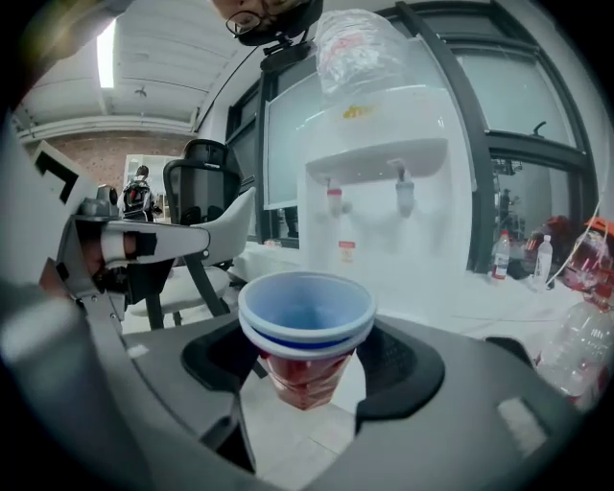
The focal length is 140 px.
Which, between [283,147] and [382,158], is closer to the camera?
[382,158]

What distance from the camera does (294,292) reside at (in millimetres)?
92

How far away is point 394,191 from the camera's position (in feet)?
0.681

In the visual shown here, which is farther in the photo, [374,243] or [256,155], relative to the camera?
[256,155]

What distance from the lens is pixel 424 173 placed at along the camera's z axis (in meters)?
0.173

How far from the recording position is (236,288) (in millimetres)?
1313

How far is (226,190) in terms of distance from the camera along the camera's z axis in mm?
831

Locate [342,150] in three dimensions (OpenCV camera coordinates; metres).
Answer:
(0.052, -0.153, 0.213)

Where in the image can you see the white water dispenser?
[384, 192]

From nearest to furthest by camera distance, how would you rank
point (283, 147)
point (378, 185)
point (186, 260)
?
point (378, 185)
point (186, 260)
point (283, 147)

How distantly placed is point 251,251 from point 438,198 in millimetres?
1170

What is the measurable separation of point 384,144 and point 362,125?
1.98 inches

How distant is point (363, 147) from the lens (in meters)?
0.192

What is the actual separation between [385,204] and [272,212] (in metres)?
1.322

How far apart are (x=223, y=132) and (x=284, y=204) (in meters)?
1.695

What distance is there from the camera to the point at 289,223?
52.93 inches

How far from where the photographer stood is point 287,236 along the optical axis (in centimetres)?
139.3

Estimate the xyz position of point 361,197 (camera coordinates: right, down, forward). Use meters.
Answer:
(0.090, -0.081, 0.244)

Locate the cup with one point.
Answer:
(307,332)
